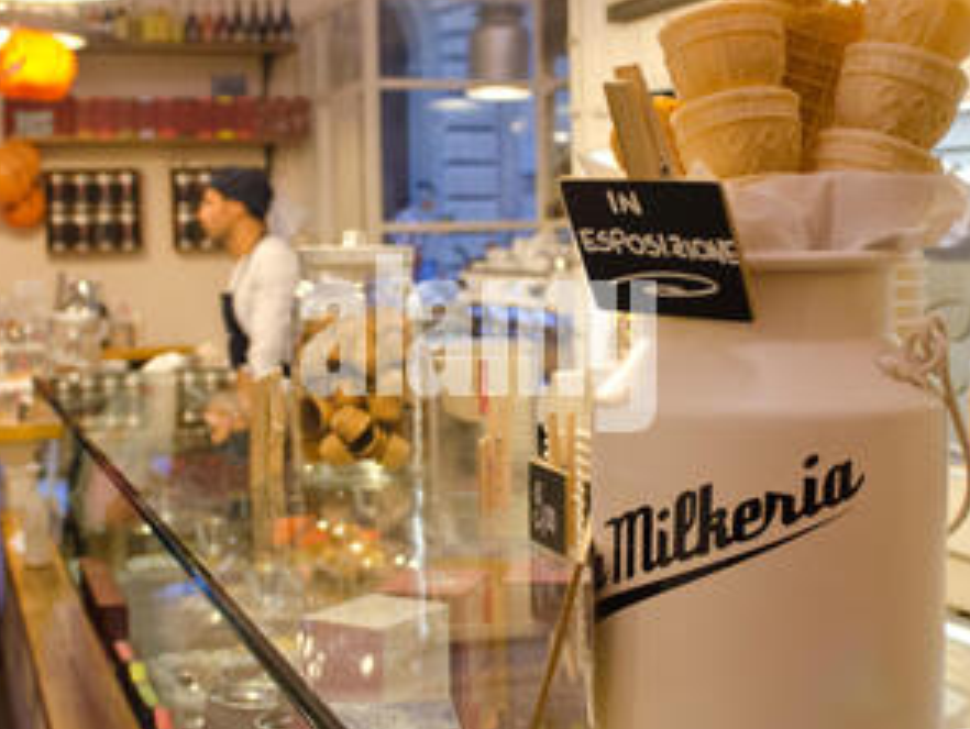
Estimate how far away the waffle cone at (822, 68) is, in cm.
87.1
